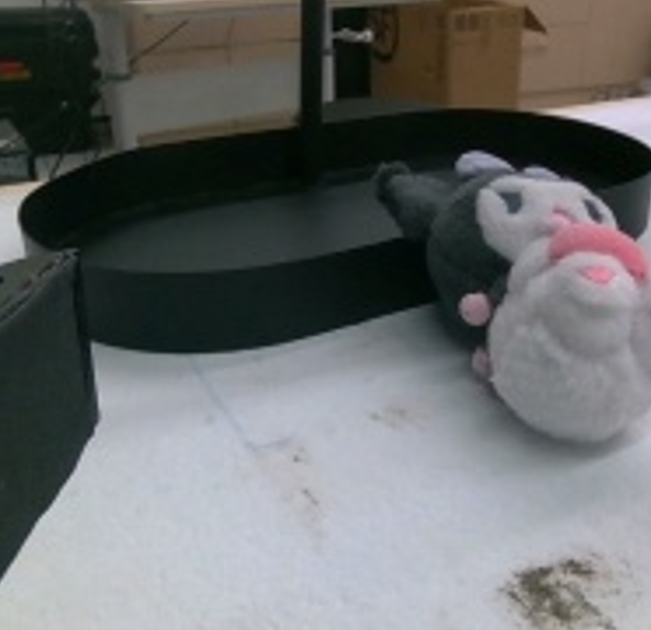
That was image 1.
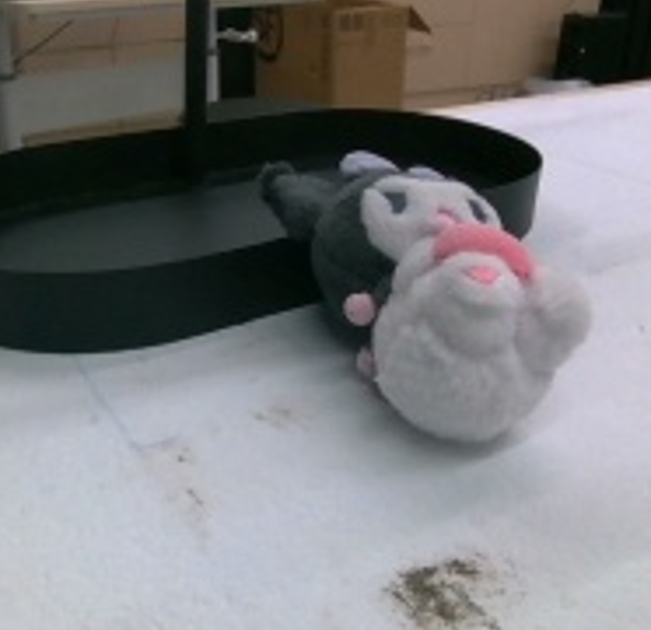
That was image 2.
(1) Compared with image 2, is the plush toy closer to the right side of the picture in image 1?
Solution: yes
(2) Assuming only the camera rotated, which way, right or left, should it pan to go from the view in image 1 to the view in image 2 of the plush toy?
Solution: right
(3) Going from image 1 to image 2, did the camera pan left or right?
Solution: right
